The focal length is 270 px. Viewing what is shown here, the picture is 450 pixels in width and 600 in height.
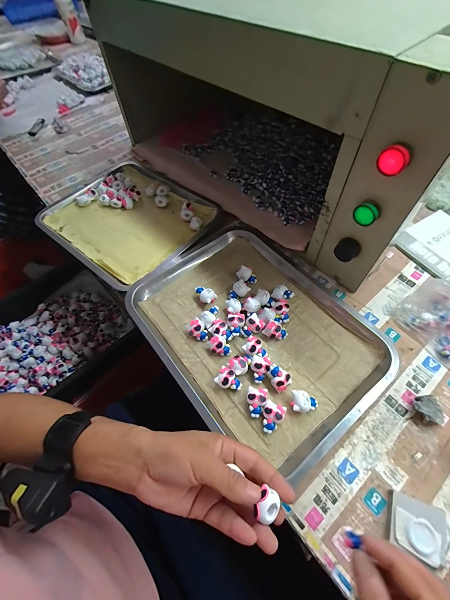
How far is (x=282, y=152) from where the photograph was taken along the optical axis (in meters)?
0.574

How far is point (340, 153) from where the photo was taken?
30.9 cm

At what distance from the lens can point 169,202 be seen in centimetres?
56.6

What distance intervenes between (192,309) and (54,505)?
0.884 ft

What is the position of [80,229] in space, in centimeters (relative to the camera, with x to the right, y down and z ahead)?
(-30.5, -14.8, 56.1)

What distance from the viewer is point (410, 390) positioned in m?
0.351

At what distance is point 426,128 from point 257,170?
14.74 inches

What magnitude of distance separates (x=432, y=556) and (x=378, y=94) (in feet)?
1.471

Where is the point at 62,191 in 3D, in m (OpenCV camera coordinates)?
(-0.391, -0.262, 0.639)

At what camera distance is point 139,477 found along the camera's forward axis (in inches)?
9.45

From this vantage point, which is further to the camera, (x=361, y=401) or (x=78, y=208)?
(x=78, y=208)

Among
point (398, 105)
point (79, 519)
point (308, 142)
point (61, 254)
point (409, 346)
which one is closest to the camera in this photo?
point (398, 105)

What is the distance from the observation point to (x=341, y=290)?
436 millimetres

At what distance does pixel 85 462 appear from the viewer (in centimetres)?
25.6

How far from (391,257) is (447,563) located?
1.310 ft

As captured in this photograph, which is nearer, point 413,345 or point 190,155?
point 413,345

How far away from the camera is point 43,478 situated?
0.791 ft

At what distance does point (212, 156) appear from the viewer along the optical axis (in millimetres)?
655

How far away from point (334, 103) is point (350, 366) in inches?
12.46

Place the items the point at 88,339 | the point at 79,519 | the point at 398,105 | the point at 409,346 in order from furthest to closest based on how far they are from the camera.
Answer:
1. the point at 88,339
2. the point at 409,346
3. the point at 79,519
4. the point at 398,105

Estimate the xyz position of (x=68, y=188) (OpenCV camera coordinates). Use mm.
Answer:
(-380, -269, 644)

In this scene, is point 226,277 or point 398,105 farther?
point 226,277

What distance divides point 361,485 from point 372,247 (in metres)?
0.286
